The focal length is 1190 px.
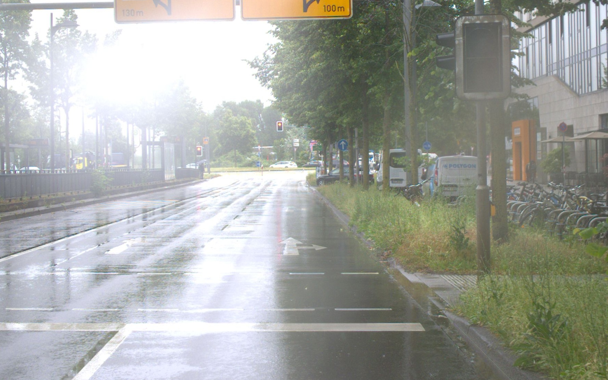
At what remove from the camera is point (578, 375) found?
746 centimetres

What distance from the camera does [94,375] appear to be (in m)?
8.49

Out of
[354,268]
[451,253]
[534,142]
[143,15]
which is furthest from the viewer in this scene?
[534,142]

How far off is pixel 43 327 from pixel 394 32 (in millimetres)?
27450

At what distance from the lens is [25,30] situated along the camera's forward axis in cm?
3580

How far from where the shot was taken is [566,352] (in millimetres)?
7847

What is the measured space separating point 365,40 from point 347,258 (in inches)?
1013

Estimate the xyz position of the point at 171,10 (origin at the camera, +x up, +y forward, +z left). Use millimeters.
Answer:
(4791, 31778, 3550)

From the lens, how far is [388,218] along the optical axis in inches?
913

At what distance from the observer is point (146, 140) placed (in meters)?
72.1

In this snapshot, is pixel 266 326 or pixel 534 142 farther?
pixel 534 142

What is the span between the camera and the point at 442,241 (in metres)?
16.9

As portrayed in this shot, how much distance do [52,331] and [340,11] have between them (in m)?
22.3

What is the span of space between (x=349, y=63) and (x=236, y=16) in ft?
25.2

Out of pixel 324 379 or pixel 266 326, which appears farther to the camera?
pixel 324 379

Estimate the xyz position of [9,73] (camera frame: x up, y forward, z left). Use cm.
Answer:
(360, 3697, 920)

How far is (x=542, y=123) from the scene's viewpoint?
259 feet

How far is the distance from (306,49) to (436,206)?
68.0 ft

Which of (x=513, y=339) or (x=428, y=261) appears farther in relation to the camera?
(x=428, y=261)

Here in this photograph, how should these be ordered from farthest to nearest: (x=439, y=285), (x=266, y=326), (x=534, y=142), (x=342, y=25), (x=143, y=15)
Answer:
(x=534, y=142)
(x=342, y=25)
(x=143, y=15)
(x=439, y=285)
(x=266, y=326)

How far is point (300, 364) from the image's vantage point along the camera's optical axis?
106 feet

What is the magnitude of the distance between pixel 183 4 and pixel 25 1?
166 inches

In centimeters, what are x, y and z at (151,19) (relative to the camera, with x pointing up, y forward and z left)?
(453, 3177, 408)
